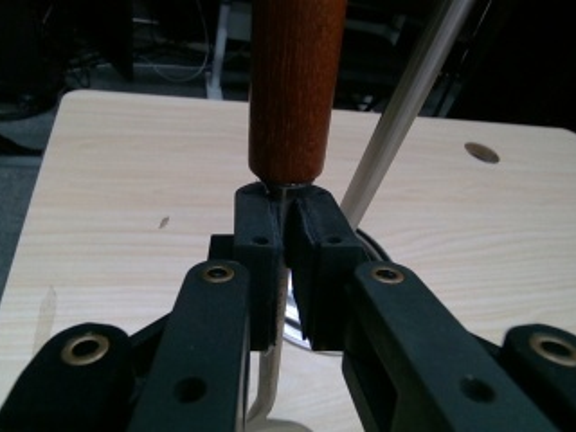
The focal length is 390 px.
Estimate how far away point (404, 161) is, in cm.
49.3
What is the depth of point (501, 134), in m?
0.60
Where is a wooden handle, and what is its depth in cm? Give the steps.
Pixel: (297, 26)
Opposite edges: (250, 91), (333, 93)
Size in the image = sqrt((333 - 250)**2 + (93 - 91)**2) = 83 px
Real size ~ 1.9 cm
Distance = focal length * real size / size in the image = 390 * 1.9 / 83 = 8.9 cm
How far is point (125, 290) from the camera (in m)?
0.29
